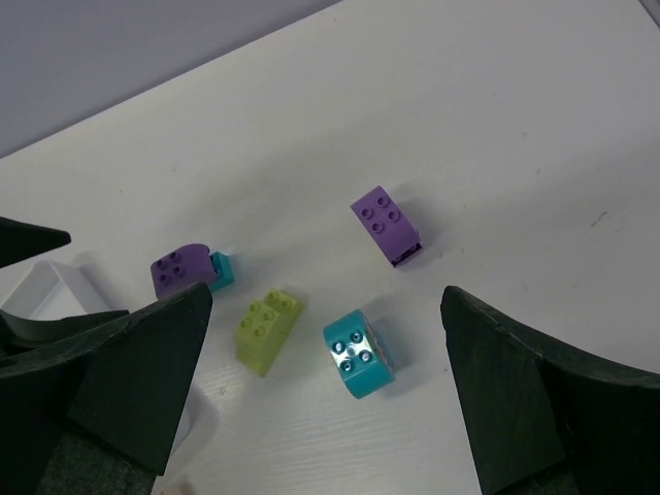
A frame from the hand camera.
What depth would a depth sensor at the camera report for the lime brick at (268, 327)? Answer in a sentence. The lime brick at (268, 327) is at a depth of 0.355 m.
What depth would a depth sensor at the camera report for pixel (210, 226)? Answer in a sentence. Pixel (210, 226) is at a depth of 0.453 m.
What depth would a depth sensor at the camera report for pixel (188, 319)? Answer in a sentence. Pixel (188, 319) is at a depth of 0.131 m.
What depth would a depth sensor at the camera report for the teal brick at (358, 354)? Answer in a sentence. The teal brick at (358, 354) is at a depth of 0.303 m.
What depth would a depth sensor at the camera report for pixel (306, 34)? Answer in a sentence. Pixel (306, 34) is at a depth of 0.494 m.
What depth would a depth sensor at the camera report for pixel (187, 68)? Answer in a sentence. Pixel (187, 68) is at a depth of 0.531 m.
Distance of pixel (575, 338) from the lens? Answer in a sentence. The range from the camera to pixel (575, 338) is 0.315 m.
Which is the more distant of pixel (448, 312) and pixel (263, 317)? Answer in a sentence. Out of pixel (448, 312) and pixel (263, 317), the one further from the camera is pixel (263, 317).
